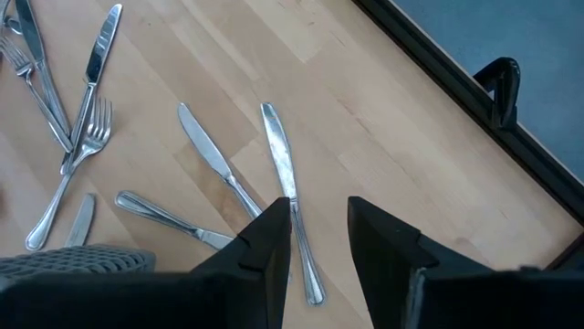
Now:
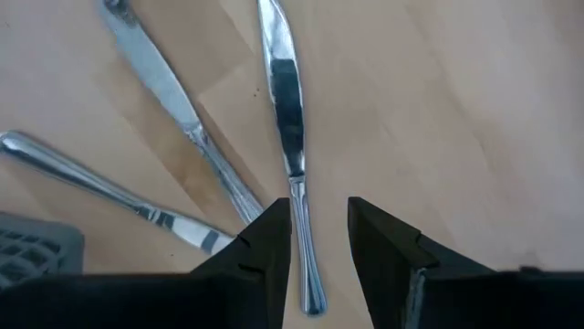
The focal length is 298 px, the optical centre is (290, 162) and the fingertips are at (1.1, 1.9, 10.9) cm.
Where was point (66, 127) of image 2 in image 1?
[155, 184]
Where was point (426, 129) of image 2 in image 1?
[366, 163]
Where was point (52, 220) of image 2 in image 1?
[139, 248]
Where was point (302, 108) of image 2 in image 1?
[290, 157]
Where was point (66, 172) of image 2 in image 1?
[151, 211]
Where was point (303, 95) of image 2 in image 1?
[290, 150]
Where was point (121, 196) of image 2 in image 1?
[183, 223]
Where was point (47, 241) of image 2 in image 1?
[133, 255]
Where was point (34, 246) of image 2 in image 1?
[128, 256]
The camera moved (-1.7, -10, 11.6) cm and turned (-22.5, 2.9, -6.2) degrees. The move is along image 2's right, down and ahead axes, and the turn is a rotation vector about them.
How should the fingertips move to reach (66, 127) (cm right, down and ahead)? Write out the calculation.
Match in image 1: (155, 184)
Lens distortion: small
Without the rotation = (155, 184) rotated by (22.5, -2.9, 6.2) degrees = (132, 45)
Disparity in y = 45 - 127 = -82 px
Pixels from centre = 45 - 162 = -117 px
Depth = (focal length * move down - pixels from centre * move ahead) / disparity = (298 * (-10) - (-117) * 11.6) / (-82) = (-2980 - (-1357.2)) / (-82) = -1622.8 / (-82) = 19.8 cm
Right of the camera: about -15.1 cm
Down from the camera: about -2.4 cm
From the fingertips = (right, down, depth) - fingertips = (-15.1, -2.4, 19.8) - (1.1, 1.9, 10.9) = (-16.2, -4.3, 8.9) cm
Would the fingertips close on that exact spot? no
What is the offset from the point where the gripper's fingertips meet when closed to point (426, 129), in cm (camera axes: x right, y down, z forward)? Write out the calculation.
Match in image 1: (366, 163)
Lens distortion: small
Without the rotation = (366, 163) rotated by (22.5, -2.9, 6.2) degrees = (361, 49)
Disparity in y = 49 - 129 = -80 px
Pixels from centre = 49 - 162 = -113 px
Depth = (focal length * move down - pixels from centre * move ahead) / disparity = (298 * (-10) - (-113) * 11.6) / (-80) = (-2980 - (-1310.8)) / (-80) = -1669.2 / (-80) = 20.9 cm
Right of the camera = (x - centre x) * depth / focal length = (426 - 290) * 20.9 / 298 = 9.5 cm
Down from the camera = (y - centre y) * depth / focal length = (129 - 162) * 20.9 / 298 = -2.3 cm
From the fingertips = (right, down, depth) - fingertips = (9.5, -2.3, 20.9) - (1.1, 1.9, 10.9) = (8.4, -4.2, 10.0) cm
Would the fingertips close on that exact spot? no
